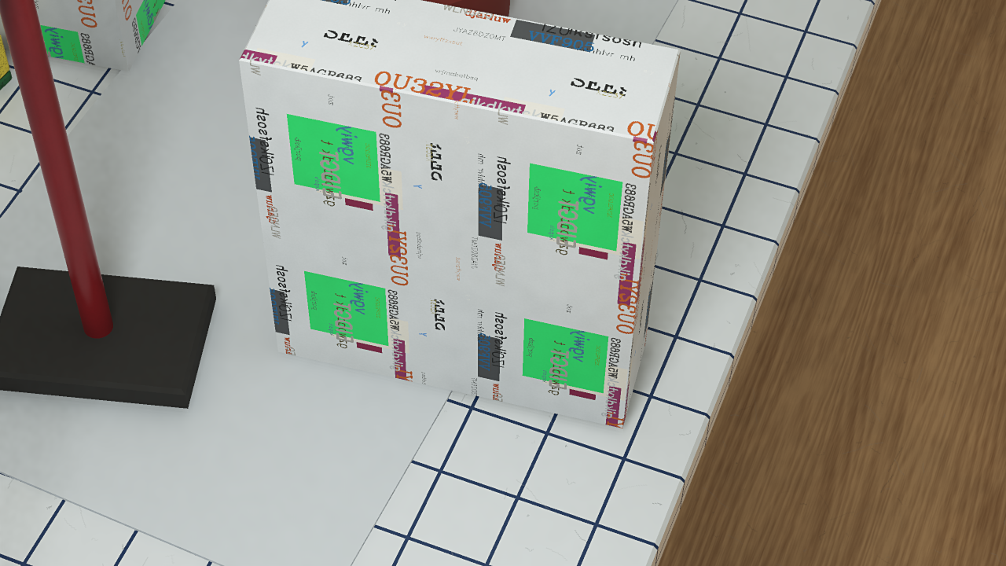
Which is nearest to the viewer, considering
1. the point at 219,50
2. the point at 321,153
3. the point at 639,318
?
the point at 321,153

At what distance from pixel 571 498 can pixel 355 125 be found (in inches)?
8.31

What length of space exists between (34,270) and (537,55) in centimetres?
30.6

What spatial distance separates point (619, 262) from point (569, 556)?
0.144 m

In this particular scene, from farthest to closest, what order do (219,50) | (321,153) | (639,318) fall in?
1. (219,50)
2. (639,318)
3. (321,153)

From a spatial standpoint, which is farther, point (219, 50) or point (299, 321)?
point (219, 50)

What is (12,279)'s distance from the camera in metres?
0.954

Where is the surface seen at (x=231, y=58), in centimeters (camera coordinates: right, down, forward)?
(-14.9, -12.3, 105.2)

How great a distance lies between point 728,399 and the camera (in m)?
1.781

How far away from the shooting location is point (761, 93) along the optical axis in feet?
3.421

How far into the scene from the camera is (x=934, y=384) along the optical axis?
1794 millimetres

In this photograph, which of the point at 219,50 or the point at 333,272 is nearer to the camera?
the point at 333,272

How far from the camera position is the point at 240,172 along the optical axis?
1.000m

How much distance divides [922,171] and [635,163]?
4.139ft

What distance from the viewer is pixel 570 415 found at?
35.62 inches

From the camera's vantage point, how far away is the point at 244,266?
3.154 feet

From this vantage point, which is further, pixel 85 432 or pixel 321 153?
pixel 85 432

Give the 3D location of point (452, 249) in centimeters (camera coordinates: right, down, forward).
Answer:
(-2.2, -1.4, 83.1)

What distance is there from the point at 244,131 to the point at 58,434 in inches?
8.13

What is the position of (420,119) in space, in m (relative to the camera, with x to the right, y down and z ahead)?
(-0.033, -0.066, 0.771)

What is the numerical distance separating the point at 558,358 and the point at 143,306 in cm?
20.7

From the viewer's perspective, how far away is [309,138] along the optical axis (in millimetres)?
798

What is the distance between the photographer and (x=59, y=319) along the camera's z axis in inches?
36.23
